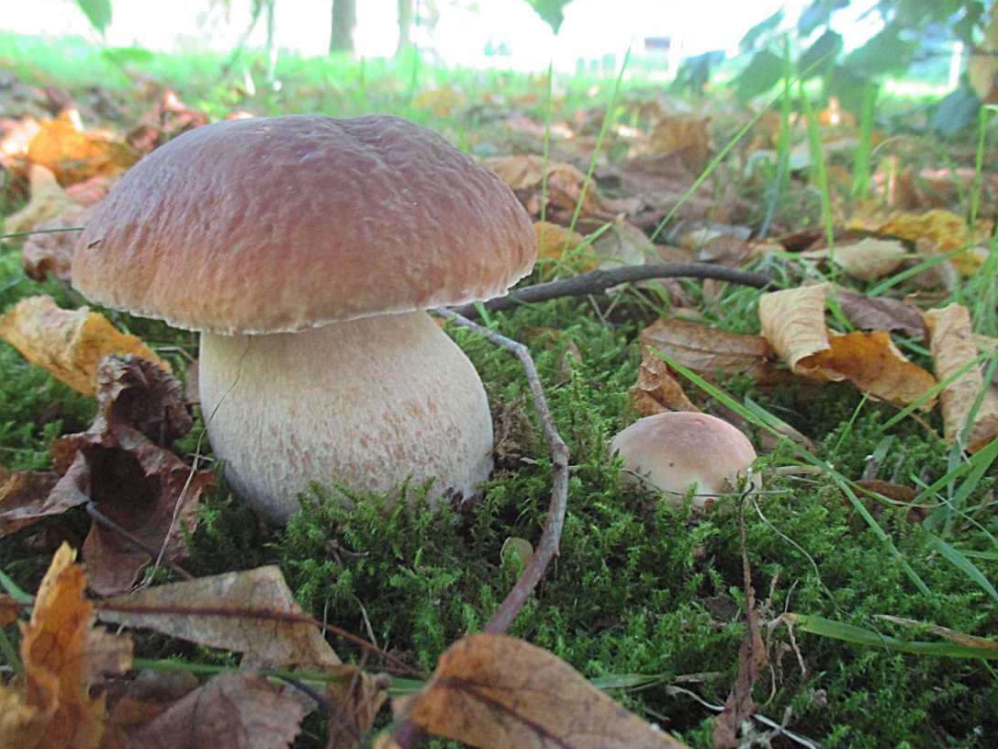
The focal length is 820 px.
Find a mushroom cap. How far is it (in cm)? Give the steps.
Location: (300, 227)
Endpoints: (79, 241), (525, 214)
Span in pixels = √((525 − 79)² + (241 − 214)²) = 447 px
Physical span ≈ 10.5 cm
Depth = focal length × physical span ÷ span in pixels = 820 × 10.5 ÷ 447 = 19.3 cm
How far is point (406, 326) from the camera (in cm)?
22.8
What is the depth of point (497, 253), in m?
0.206
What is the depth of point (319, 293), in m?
0.181
